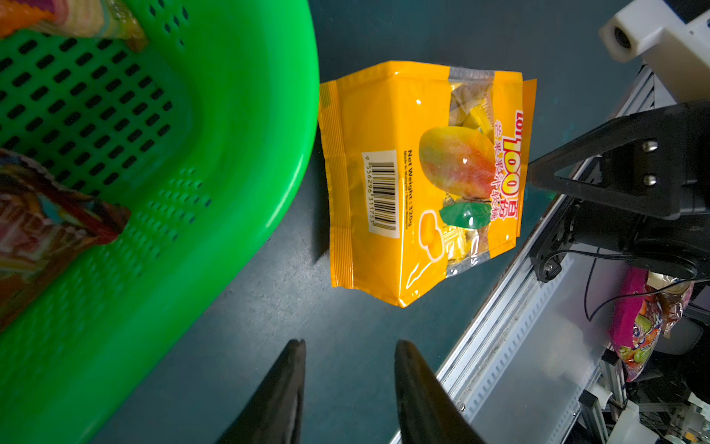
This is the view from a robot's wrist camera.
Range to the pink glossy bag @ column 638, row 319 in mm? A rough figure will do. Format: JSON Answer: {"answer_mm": 512}
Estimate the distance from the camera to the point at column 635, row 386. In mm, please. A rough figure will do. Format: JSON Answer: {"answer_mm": 692}
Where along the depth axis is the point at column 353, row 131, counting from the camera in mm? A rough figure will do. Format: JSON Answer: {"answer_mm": 141}
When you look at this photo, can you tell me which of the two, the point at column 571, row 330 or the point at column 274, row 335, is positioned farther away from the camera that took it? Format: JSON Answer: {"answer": "point at column 571, row 330"}
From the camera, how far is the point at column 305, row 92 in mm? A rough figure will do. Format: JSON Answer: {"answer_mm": 75}
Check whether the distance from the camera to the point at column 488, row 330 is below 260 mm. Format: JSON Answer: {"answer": false}
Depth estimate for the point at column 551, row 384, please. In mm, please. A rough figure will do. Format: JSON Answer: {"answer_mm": 485}
